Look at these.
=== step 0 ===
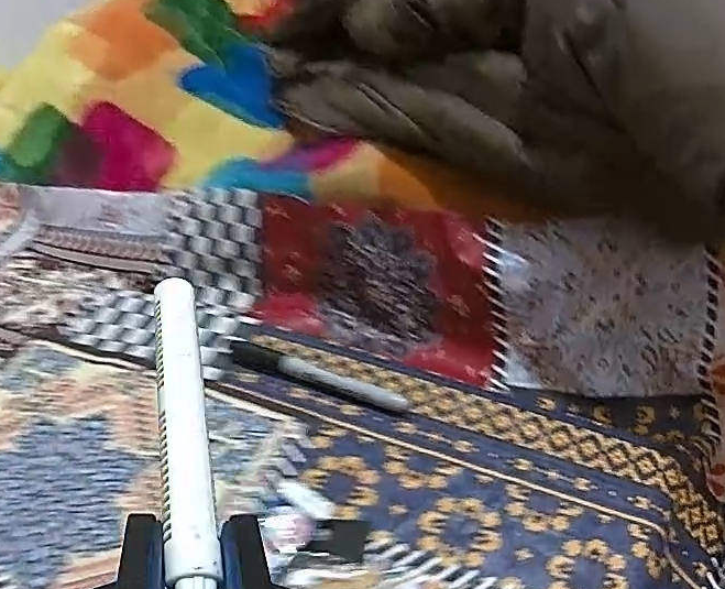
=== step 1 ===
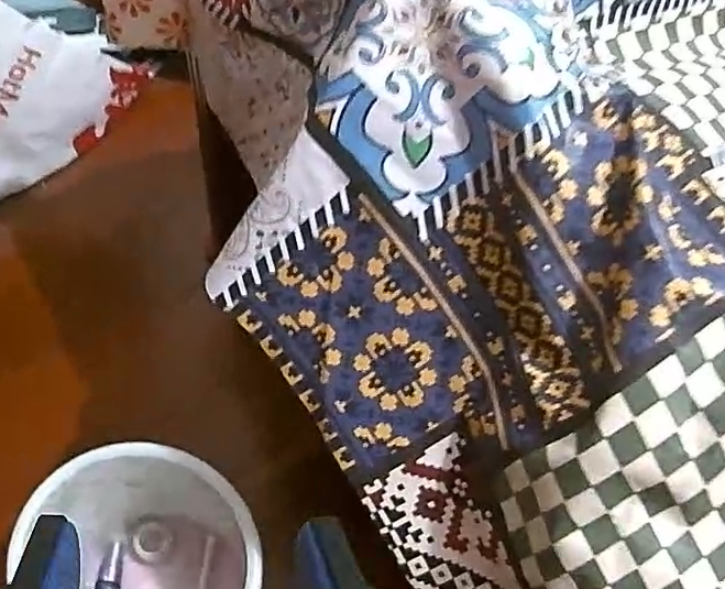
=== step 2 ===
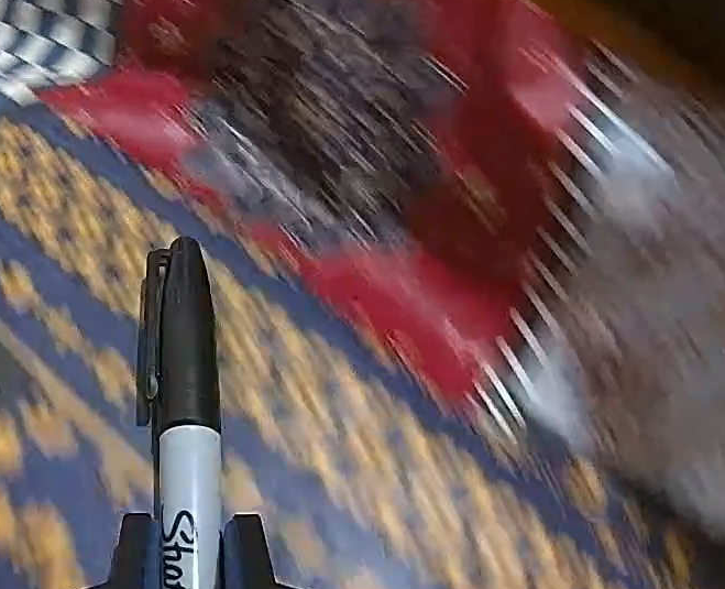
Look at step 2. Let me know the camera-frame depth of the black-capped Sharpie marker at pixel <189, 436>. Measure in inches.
4.8
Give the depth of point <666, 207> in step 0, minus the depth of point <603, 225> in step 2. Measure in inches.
7.5
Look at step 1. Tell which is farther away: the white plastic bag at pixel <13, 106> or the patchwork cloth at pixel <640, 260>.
white plastic bag
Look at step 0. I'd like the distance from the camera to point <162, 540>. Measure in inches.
4.1
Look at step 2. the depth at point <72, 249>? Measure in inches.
6.4
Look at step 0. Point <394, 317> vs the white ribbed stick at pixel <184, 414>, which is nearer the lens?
white ribbed stick at pixel <184, 414>
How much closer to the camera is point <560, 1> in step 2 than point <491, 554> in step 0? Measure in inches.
4.4
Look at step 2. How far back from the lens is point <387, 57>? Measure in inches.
9.4
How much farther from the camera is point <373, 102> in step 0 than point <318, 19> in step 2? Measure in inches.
10.7
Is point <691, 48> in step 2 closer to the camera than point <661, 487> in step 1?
Yes.
